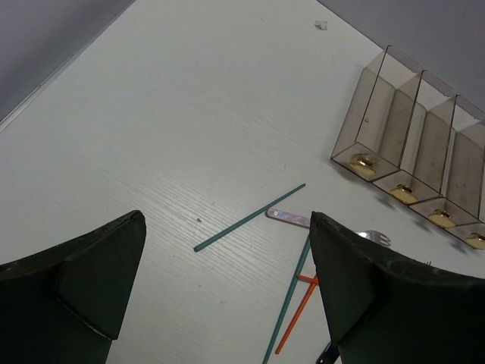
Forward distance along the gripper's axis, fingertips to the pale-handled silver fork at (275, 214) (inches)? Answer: 5.9 inches.
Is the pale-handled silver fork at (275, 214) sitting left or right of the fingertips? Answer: Right.
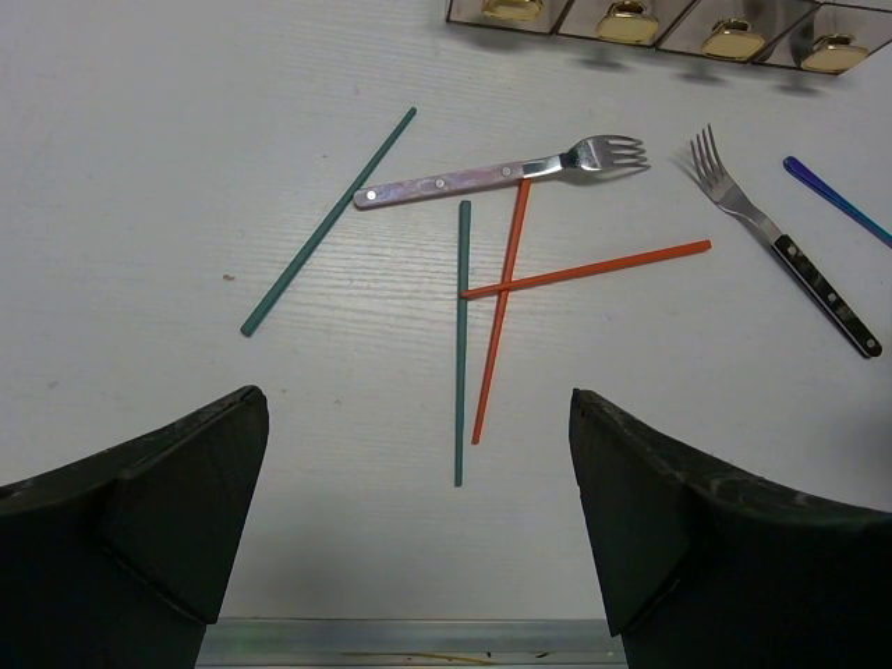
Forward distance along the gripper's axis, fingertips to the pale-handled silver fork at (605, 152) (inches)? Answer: 10.1 inches.
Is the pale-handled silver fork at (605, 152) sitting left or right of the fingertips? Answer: Right.
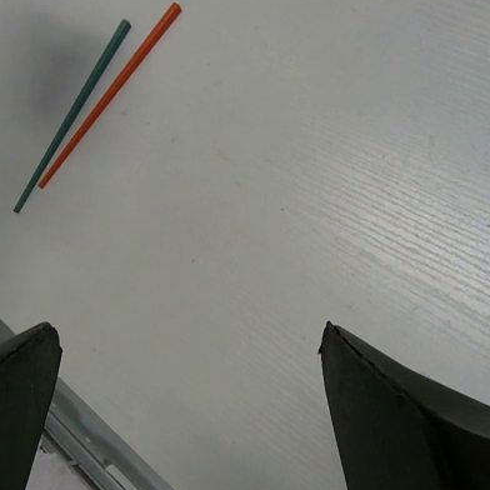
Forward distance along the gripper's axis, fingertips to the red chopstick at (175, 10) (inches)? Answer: 13.1 inches.
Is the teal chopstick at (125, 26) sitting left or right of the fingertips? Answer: Left.
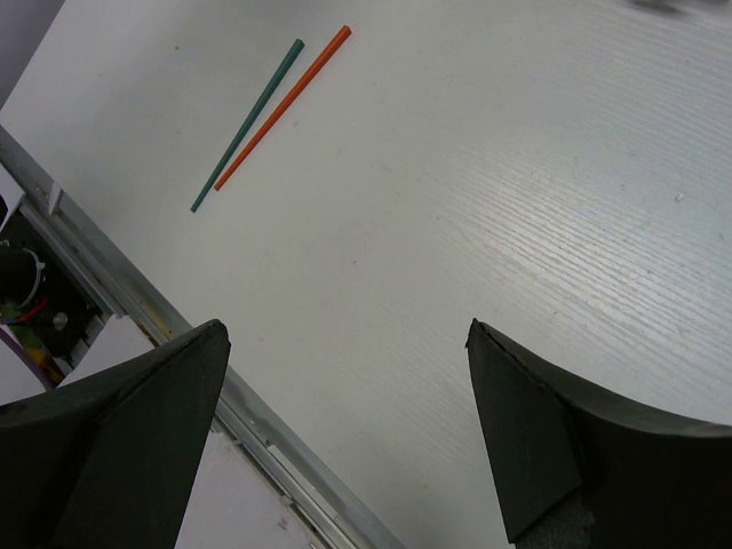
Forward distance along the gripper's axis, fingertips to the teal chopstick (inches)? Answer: 13.5 inches.
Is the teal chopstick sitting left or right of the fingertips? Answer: Left.
